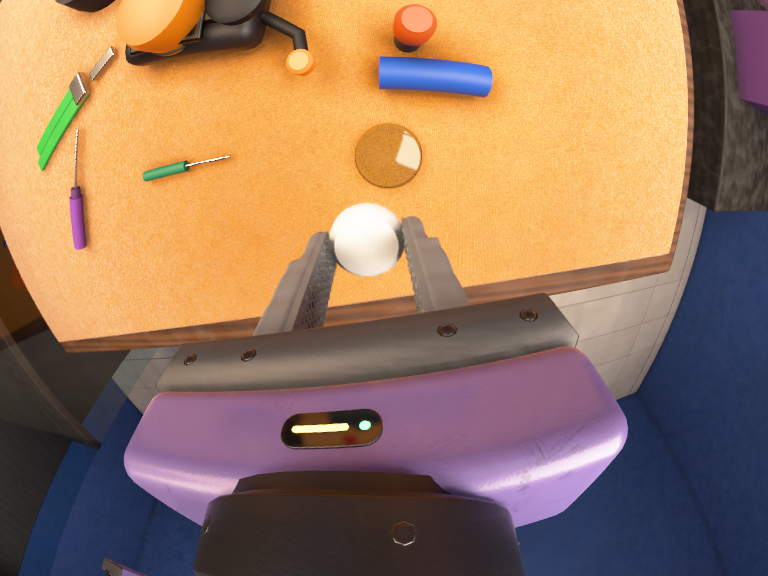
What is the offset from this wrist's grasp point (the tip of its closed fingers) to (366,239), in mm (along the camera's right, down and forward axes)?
(0, 1, -19)

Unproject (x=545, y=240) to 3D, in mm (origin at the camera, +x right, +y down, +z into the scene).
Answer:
(242, -71, 409)

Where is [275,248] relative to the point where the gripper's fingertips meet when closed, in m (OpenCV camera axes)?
(-0.143, -0.028, 0.225)

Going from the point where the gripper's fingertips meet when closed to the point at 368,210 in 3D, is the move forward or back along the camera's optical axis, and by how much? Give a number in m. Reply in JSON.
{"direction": "back", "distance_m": 0.021}

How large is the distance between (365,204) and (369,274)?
4.1 cm

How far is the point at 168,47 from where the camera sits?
0.648 feet

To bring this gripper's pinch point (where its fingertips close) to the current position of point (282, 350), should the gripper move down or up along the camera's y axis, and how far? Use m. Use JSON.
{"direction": "down", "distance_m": 0.043}

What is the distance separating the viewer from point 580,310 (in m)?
1.435

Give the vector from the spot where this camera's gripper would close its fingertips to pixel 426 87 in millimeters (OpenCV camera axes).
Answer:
(56, -188, 94)

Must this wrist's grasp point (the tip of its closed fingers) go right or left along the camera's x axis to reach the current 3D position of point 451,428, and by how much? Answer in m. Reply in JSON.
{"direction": "right", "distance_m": 0.021}

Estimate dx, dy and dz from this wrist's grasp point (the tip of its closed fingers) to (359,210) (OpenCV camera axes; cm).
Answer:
(-0.3, -1.4, -2.1)

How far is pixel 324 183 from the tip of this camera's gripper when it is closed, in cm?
21.7

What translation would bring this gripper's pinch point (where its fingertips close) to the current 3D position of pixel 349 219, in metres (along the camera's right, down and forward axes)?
(-0.009, -0.009, -0.022)

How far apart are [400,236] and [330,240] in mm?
40

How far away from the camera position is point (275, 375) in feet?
0.214

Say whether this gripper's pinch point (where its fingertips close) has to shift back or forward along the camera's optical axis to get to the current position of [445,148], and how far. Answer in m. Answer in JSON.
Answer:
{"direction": "forward", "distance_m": 0.159}

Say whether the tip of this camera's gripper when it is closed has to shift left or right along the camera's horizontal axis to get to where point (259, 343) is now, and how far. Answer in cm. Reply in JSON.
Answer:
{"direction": "left", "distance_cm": 2.3}

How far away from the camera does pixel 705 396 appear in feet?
3.738

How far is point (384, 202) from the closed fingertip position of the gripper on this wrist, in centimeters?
21.2
